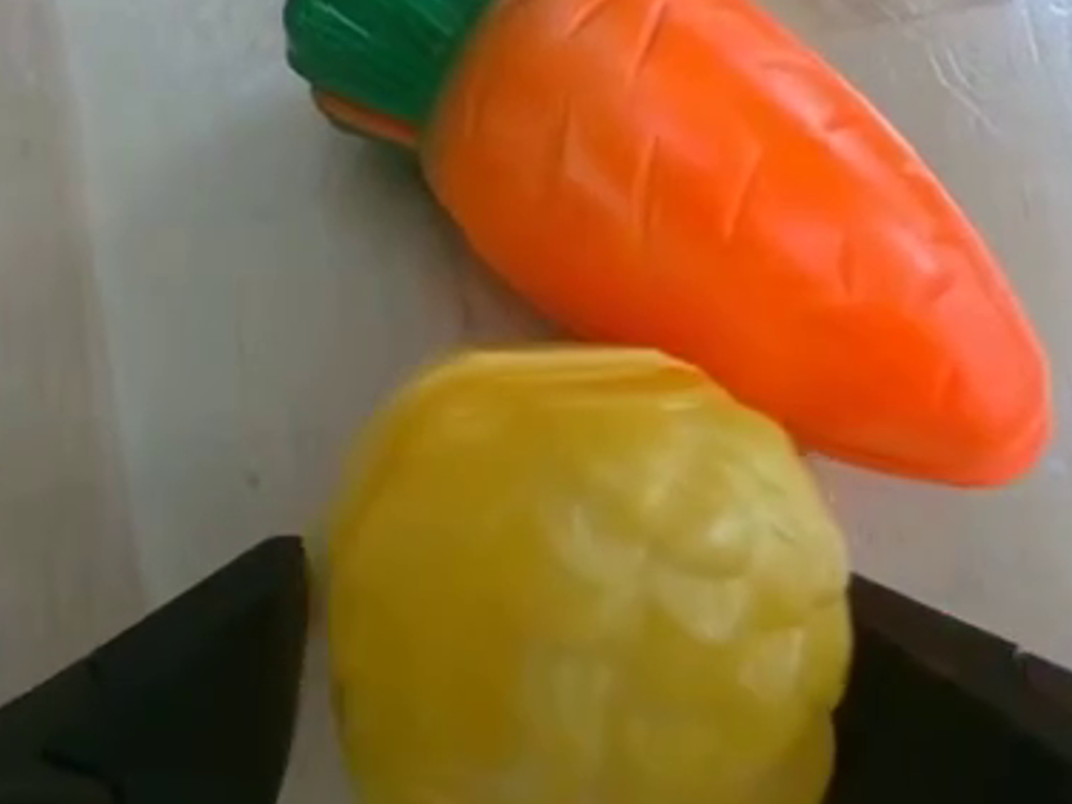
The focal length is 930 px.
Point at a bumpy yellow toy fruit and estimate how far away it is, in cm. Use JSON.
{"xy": [588, 548], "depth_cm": 6.8}
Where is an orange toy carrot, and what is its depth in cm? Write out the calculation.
Location: (677, 181)
Edge pixels: (568, 329), (794, 39)
Apparent size = sqrt((794 - 568)^2 + (329 - 39)^2) = 368 px
Actual size ≈ 3.6 cm
Distance from the camera = focal length * actual size / apparent size = 930 * 3.6 / 368 = 9.1 cm
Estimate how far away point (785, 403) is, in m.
0.092
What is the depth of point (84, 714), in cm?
6.5
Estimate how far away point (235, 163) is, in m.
0.121
